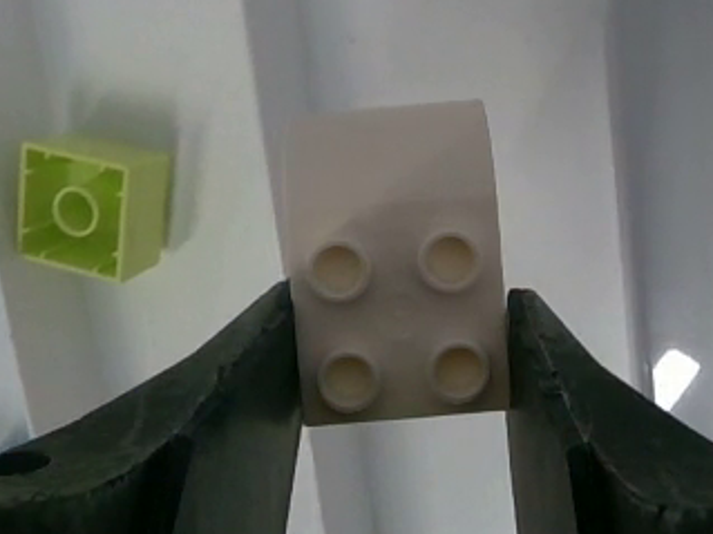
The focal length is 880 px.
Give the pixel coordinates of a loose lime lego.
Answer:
(92,208)

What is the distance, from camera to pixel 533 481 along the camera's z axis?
100 millimetres

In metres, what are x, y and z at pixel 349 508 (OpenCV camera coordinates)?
(-0.001, 0.064, 0.239)

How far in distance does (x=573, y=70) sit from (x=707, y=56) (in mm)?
30

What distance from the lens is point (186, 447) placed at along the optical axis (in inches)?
3.32

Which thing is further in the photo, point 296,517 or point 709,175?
point 296,517

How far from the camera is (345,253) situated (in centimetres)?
13.6

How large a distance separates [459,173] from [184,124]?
12.1 centimetres

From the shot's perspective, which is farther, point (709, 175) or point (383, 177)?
point (709, 175)

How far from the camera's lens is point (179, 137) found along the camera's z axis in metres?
0.239

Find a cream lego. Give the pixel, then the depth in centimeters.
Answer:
(394, 240), 13.6 centimeters

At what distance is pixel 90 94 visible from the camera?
9.61 inches

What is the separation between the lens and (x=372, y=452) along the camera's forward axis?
0.242 metres

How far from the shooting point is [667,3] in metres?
0.189

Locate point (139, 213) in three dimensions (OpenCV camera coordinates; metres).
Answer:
(-0.055, -0.014, 0.231)

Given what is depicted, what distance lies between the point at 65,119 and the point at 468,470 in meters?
0.145

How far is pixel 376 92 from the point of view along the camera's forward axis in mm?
217

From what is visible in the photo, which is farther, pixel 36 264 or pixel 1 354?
pixel 1 354

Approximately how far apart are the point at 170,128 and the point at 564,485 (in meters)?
0.185
